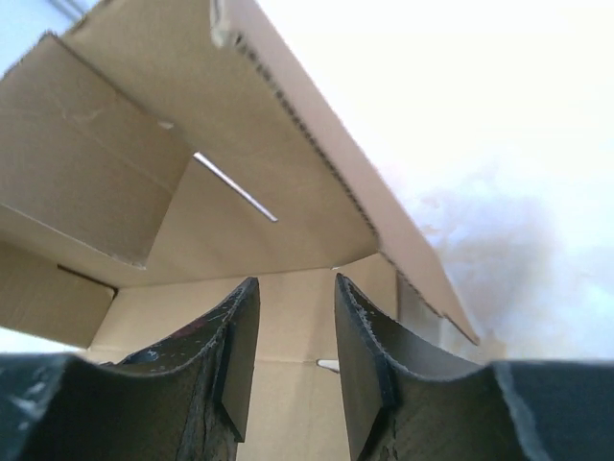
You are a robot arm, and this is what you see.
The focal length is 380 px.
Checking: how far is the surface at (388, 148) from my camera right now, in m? Around 0.262 m.
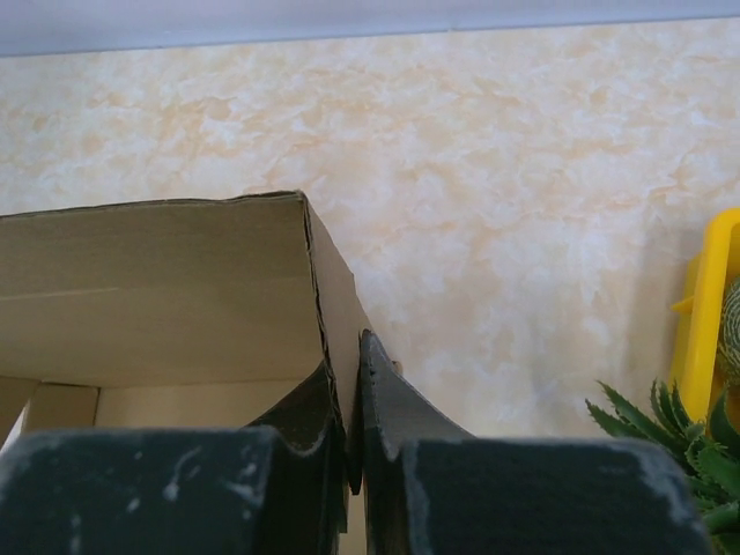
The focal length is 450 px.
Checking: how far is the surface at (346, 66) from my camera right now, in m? Around 0.445 m.
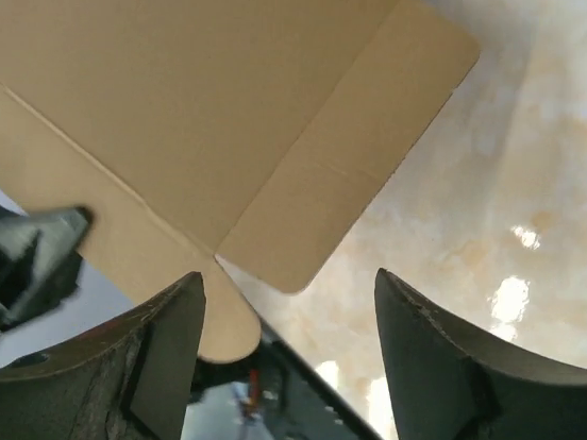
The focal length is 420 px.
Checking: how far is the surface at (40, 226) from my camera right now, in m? Around 0.261 m.
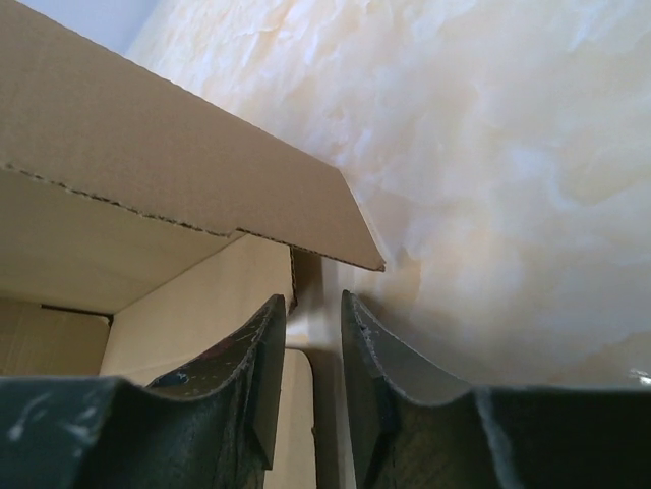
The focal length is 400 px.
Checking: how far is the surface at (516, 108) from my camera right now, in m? Around 0.120 m.
